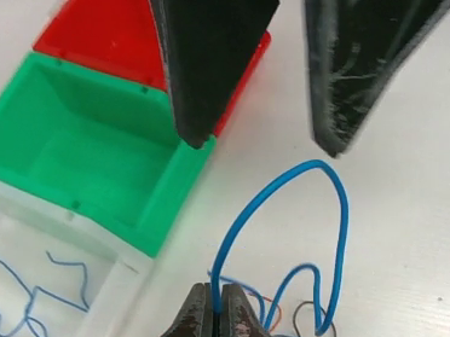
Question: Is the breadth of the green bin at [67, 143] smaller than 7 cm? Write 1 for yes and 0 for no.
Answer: 0

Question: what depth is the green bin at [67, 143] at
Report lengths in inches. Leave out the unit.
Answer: 20.2

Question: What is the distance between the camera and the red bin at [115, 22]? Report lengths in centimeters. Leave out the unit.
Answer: 53.7

